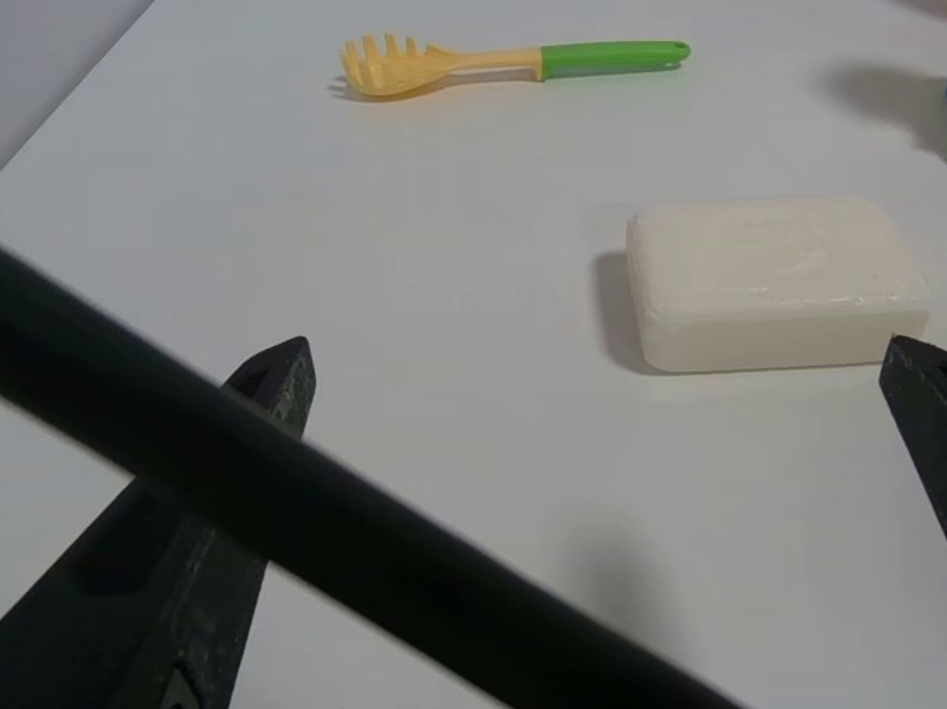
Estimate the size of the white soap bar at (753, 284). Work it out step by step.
True size ≈ 8.6 cm
Edges: (634, 291), (921, 276)
Size in the image = √((921 − 634)² + (291 − 276)²) = 287 px
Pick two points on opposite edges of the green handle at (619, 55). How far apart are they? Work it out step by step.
True size ≈ 7.4 cm
Edges: (542, 61), (689, 51)
Size in the image = √((689 − 542)² + (61 − 51)²) = 147 px
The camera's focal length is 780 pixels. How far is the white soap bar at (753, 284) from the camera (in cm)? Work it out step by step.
Depth = focal length × true size / size in the image = 780 × 8.6 / 287 = 23.4 cm
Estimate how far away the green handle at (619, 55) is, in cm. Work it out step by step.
Depth = focal length × true size / size in the image = 780 × 7.4 / 147 = 39.3 cm
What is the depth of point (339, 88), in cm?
39.8
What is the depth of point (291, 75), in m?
0.41
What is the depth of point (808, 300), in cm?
22.8
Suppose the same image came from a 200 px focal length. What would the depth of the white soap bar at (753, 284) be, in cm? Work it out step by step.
Depth = focal length × true size / size in the image = 200 × 8.6 / 287 = 6.0 cm
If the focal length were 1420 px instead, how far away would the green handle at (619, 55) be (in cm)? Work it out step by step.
Depth = focal length × true size / size in the image = 1420 × 7.4 / 147 = 71.5 cm
